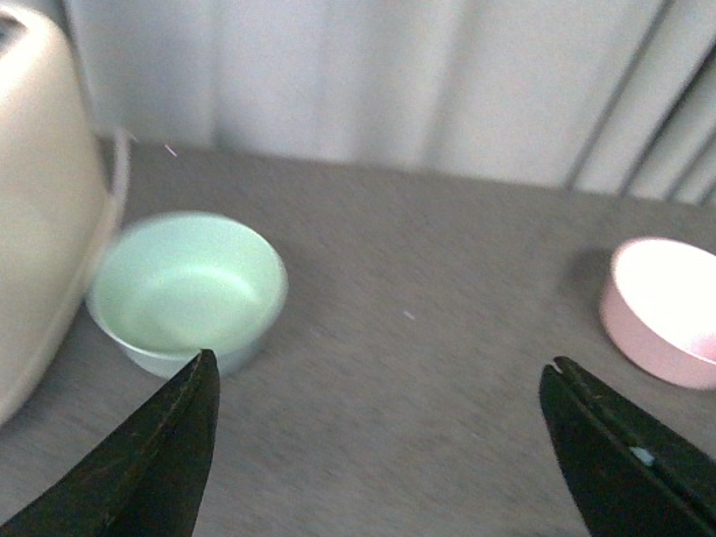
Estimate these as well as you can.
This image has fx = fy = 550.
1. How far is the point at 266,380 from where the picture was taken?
approx. 35.6 cm
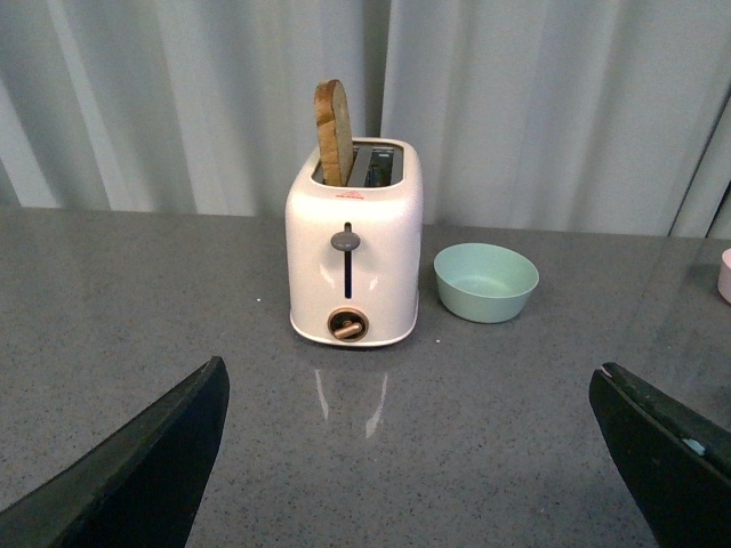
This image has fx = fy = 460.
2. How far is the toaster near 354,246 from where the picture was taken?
approx. 37.4 cm
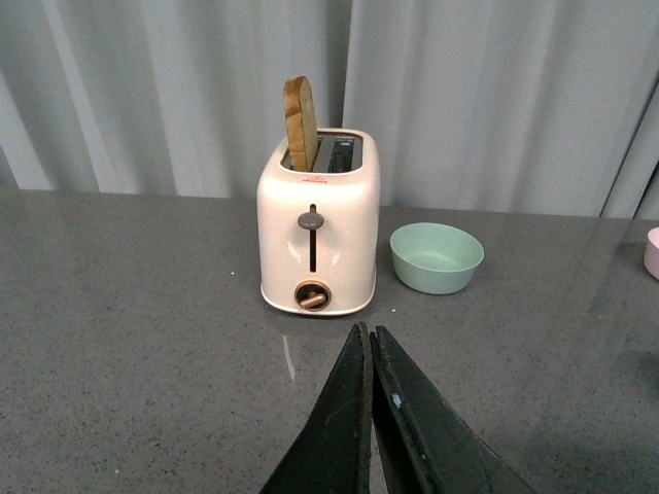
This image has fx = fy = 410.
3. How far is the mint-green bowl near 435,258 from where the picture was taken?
approx. 58.7 cm
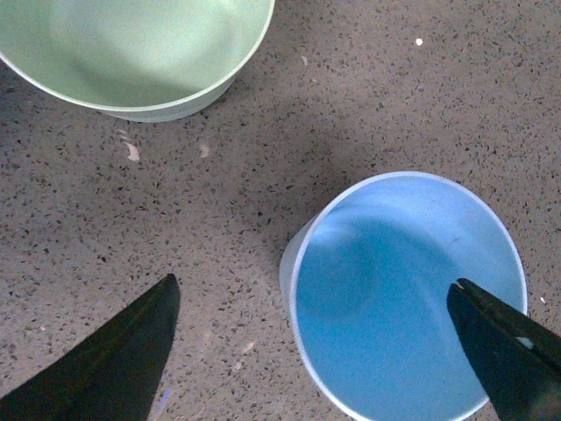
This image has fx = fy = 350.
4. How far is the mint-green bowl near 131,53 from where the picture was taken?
approx. 17.7 cm
